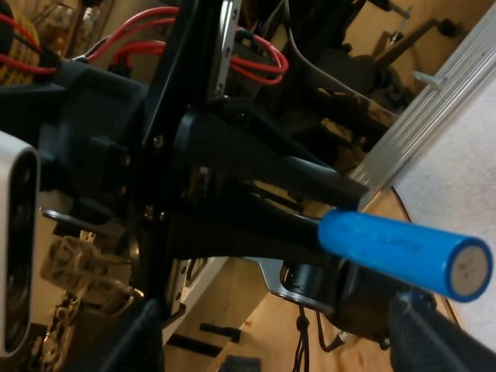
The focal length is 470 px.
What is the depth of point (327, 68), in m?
1.689
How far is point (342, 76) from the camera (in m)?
1.729
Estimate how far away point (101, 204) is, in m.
0.199
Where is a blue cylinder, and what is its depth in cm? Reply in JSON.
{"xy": [448, 263], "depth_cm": 12.6}
